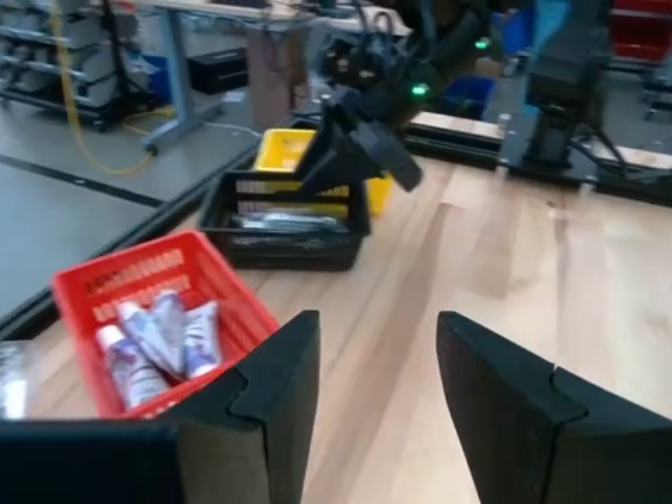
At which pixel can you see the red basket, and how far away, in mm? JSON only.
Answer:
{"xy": [118, 273], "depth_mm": 359}

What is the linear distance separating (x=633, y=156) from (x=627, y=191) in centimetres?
15.0

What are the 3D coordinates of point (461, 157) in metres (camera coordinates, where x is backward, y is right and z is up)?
(-0.635, 0.176, 0.132)

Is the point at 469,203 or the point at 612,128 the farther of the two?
the point at 612,128

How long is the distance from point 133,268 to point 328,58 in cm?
22.5

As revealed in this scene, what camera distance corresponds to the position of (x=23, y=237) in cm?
188.0

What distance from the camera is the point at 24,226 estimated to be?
194.6cm

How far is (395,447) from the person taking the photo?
29.2cm

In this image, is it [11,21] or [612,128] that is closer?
[11,21]

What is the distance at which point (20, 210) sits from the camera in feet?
6.710

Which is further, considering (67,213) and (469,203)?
(67,213)

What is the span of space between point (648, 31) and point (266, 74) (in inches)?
122.52

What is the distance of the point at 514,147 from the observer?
2.048 ft

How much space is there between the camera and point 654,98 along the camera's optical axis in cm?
338.0

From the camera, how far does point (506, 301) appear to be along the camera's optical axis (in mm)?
410

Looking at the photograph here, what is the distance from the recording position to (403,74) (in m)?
0.359

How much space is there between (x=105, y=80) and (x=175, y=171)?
2.706 feet

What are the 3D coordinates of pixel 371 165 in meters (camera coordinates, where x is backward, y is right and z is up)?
(-0.392, 0.031, 0.074)
